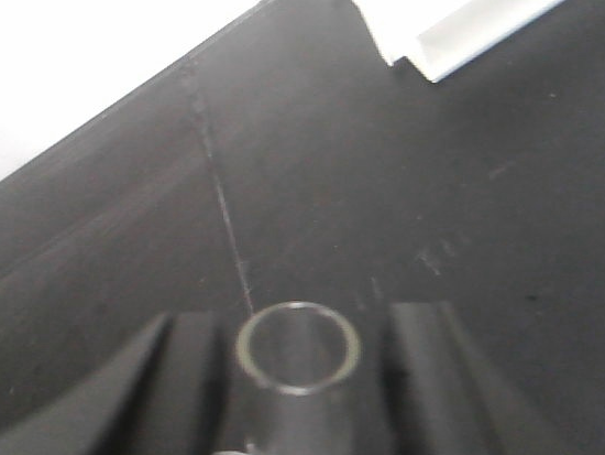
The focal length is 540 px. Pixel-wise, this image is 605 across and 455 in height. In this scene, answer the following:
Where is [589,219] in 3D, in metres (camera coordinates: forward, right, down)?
(0.243, 0.128, -0.004)

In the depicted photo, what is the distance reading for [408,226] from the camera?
292mm

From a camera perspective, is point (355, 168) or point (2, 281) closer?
point (355, 168)

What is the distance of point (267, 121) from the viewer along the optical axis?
0.42 m

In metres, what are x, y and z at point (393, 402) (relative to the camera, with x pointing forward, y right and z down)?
(0.093, 0.016, 0.030)

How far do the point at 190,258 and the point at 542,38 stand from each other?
0.26m

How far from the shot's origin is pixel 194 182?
0.42 m

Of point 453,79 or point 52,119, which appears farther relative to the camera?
point 52,119

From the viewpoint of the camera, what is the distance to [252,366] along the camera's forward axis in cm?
9.1

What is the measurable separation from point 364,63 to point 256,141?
0.329ft

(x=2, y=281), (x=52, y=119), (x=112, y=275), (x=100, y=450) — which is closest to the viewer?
(x=100, y=450)

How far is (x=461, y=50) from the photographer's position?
12.56 inches

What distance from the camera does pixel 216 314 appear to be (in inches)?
12.90

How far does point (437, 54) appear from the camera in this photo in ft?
1.04

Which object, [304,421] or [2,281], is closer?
[304,421]

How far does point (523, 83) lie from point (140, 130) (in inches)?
14.09

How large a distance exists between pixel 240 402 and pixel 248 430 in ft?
0.05

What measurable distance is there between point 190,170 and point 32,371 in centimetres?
18.5

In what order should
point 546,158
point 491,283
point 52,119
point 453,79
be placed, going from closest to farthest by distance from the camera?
point 491,283 → point 546,158 → point 453,79 → point 52,119

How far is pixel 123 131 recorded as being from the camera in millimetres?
542

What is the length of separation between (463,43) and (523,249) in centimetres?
13.6

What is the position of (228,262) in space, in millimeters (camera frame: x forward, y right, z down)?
(349, -47, 23)

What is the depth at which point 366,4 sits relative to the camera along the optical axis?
0.32 meters
